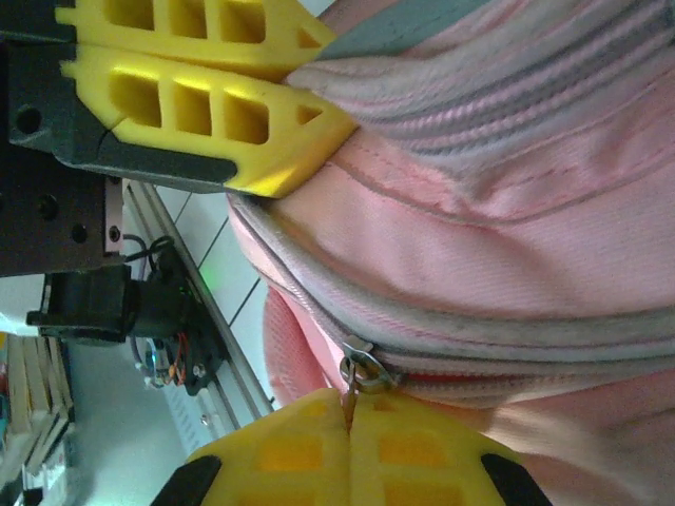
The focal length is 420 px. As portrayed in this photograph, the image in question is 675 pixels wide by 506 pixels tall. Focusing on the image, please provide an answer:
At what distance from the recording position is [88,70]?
87 millimetres

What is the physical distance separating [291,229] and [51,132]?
0.184 feet

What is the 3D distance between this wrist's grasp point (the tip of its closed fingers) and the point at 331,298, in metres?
0.025

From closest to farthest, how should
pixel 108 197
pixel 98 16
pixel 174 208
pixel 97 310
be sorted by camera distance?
pixel 98 16 → pixel 108 197 → pixel 97 310 → pixel 174 208

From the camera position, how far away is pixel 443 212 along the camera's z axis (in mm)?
84

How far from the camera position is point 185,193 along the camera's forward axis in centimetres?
55.4

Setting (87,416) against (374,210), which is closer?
(374,210)

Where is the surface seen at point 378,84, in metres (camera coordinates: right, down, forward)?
(0.008, -0.032, 0.078)

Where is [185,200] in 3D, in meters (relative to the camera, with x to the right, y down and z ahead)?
(-0.201, -0.075, 0.551)

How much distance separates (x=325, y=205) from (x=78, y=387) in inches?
28.85

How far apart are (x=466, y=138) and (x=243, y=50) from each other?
2.10 inches

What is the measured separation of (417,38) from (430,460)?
0.076 m

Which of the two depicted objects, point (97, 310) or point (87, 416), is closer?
point (97, 310)

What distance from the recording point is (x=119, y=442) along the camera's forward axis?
543 mm

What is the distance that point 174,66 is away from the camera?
0.294 feet

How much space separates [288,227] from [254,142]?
0.022 metres

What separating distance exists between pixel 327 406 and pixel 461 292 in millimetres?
34

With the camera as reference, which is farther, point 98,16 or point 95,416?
point 95,416

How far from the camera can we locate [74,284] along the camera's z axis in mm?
379

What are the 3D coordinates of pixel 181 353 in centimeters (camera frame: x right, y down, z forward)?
(-17.3, 10.7, 46.3)

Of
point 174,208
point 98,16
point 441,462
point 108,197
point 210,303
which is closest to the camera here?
point 441,462

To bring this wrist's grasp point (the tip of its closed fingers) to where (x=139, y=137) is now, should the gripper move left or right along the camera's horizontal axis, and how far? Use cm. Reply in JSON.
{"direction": "left", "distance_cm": 4.5}

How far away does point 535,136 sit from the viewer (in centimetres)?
7.1

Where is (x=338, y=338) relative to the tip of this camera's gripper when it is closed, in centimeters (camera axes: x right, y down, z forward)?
(-0.2, -1.6, 0.2)

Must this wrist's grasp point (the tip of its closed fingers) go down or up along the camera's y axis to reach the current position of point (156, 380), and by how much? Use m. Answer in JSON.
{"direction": "down", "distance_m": 0.111}

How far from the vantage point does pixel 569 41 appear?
0.062 metres

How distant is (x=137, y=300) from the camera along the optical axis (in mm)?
427
